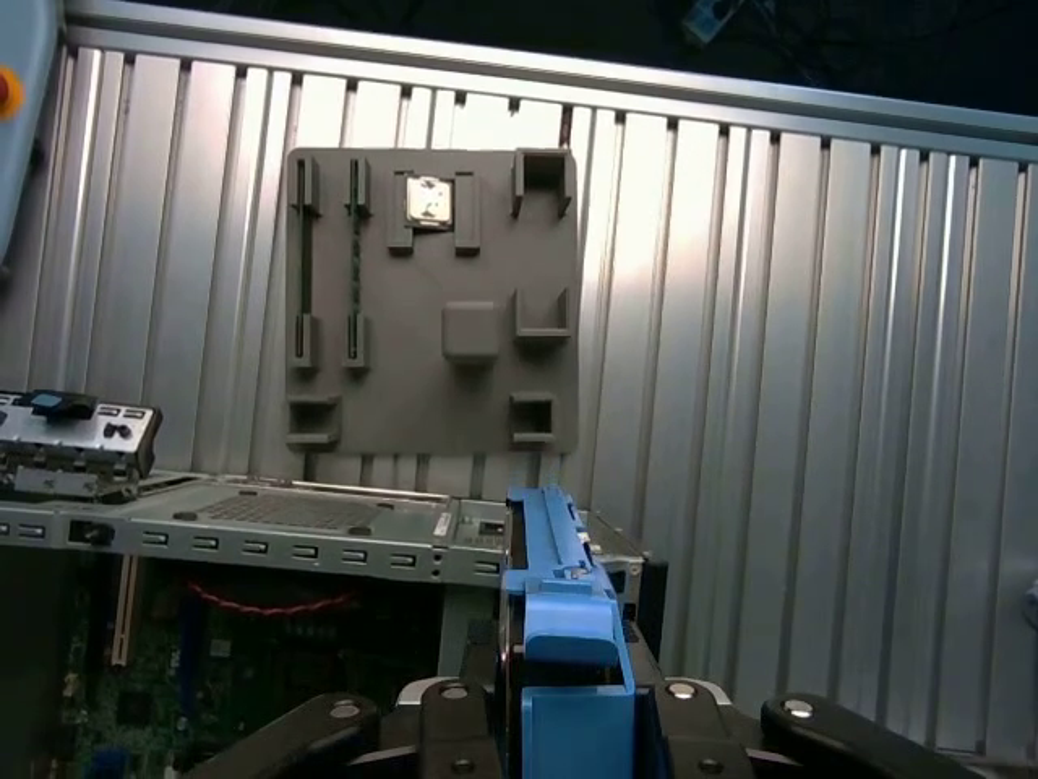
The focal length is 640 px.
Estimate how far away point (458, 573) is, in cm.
28.9
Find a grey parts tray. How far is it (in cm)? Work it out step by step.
Position in the image: (433, 284)
Opposite edges: (433, 151), (433, 453)
Size in the image = 453 - 151 = 302 px
Actual size ≈ 21.6 cm
Depth = focal length * actual size / size in the image = 640 * 21.6 / 302 = 45.8 cm
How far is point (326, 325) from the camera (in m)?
0.451
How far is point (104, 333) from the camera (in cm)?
45.2
